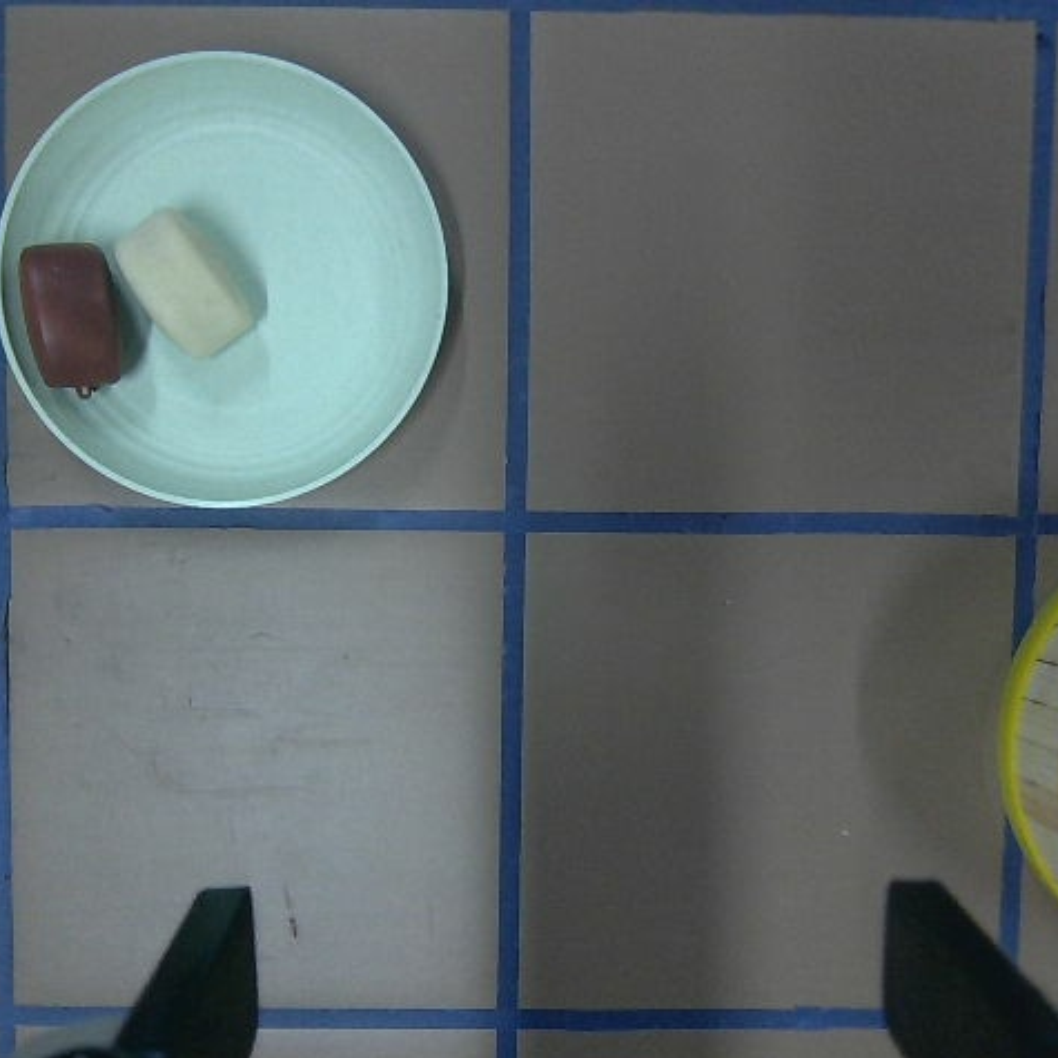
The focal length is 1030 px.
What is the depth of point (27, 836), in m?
0.491
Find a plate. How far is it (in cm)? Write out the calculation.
Position in the image: (310, 199)
Edge pixels: (220, 52), (220, 504)
Apparent size = 504 - 52 = 452 px
Real size ≈ 20.0 cm
Depth = focal length * real size / apparent size = 1030 * 20.0 / 452 = 45.6 cm
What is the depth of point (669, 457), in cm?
48.5
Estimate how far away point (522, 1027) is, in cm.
49.7
